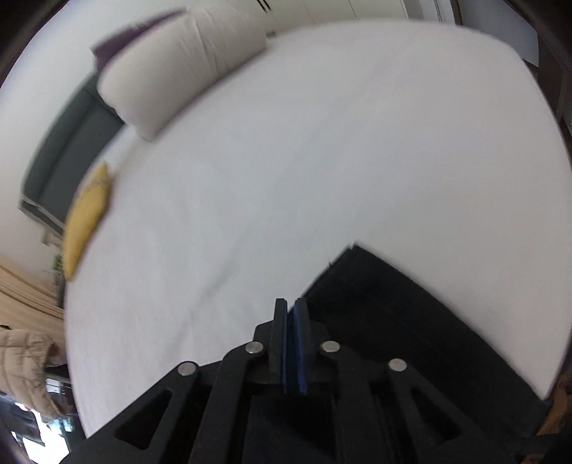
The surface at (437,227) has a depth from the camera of 12.3cm.
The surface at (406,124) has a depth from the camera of 17.2cm.
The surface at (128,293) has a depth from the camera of 26.3cm.
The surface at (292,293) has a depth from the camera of 15.2cm.
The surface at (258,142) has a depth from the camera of 26.6cm.
